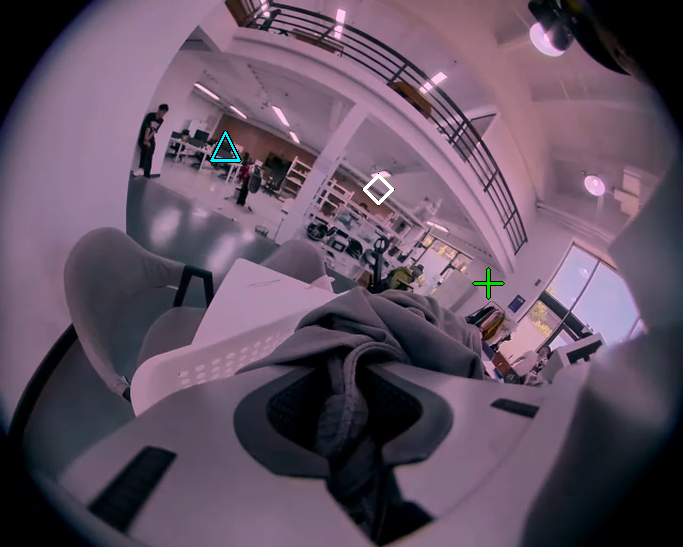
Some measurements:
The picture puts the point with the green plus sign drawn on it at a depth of 12.8 feet.
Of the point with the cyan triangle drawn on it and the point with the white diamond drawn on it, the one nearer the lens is the point with the white diamond drawn on it.
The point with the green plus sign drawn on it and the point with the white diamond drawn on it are 14.7 feet apart.
